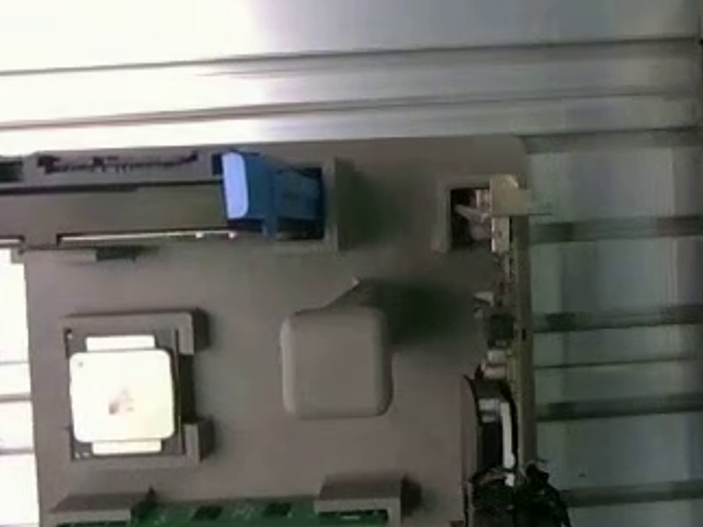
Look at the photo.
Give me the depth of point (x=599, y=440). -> Roughly 37.1 cm.
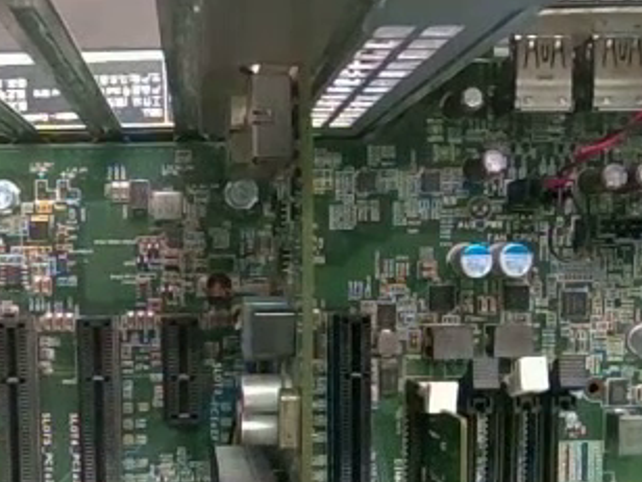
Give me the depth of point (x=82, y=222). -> Roughly 19.5 cm.
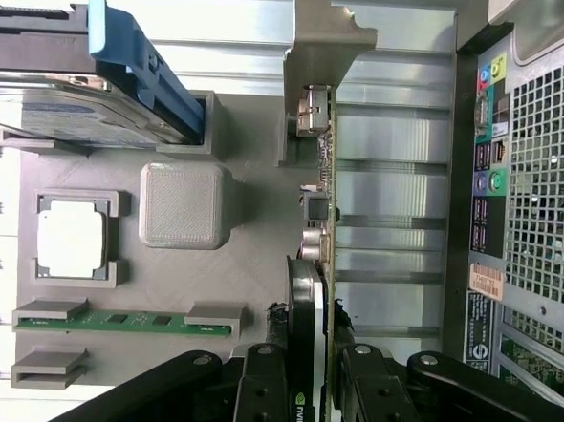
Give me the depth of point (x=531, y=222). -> Roughly 19.0 cm.
